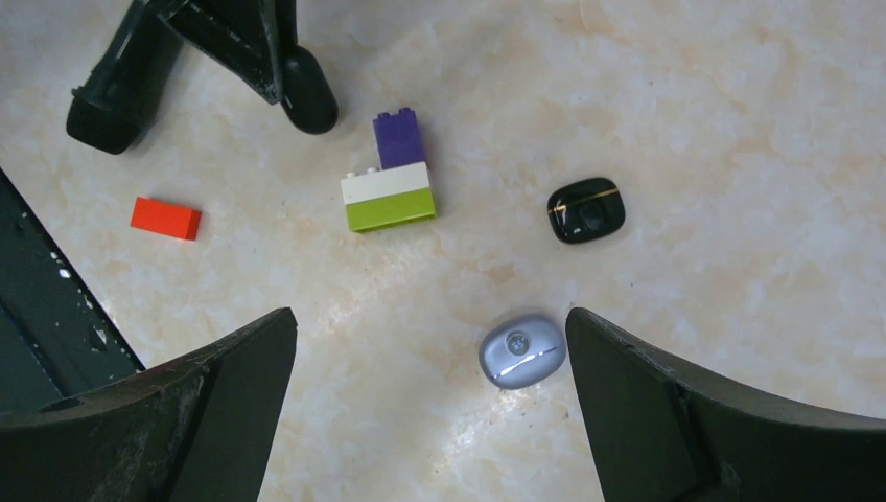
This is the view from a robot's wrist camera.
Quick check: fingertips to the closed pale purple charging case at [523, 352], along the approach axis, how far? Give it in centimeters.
Approximately 7.2 centimeters.
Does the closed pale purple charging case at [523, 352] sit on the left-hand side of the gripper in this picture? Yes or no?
no
